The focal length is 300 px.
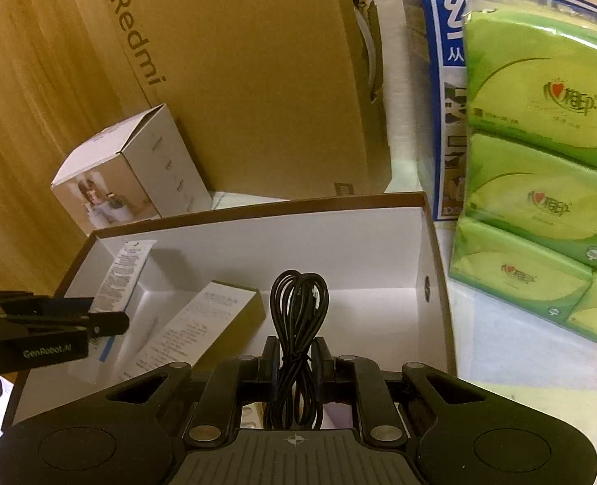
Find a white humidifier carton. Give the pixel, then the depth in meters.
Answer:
(130,170), 0.279 meters

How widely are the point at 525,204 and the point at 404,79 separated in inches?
9.39

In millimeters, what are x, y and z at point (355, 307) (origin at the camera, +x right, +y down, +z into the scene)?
(55, 62, 287)

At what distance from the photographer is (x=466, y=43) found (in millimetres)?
129

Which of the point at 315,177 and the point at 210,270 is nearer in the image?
the point at 210,270

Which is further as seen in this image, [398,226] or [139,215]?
[139,215]

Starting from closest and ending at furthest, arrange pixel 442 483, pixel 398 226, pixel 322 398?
pixel 442 483
pixel 322 398
pixel 398 226

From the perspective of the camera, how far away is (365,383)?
77 millimetres

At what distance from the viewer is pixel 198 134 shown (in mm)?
395

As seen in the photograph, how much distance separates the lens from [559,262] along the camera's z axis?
0.18m

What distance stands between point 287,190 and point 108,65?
361 millimetres

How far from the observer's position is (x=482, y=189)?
19.5 centimetres

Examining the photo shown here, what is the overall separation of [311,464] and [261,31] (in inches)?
12.77

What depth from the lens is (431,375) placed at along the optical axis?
7.8cm

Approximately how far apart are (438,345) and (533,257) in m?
0.12

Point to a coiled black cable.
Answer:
[298,310]

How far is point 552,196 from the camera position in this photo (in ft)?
0.51

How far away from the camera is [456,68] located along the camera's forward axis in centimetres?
20.9

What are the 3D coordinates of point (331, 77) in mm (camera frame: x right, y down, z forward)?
(31, -157, 264)

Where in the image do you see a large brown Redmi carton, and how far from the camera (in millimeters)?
[254, 87], 306 millimeters
